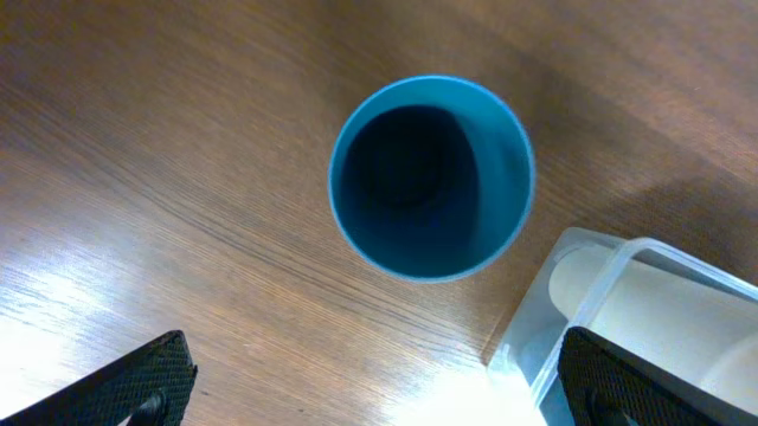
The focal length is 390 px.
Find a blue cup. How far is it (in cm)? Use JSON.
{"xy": [432, 172], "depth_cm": 33.2}
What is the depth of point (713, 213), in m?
0.35
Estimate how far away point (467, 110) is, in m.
0.20
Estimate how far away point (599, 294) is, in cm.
25.3
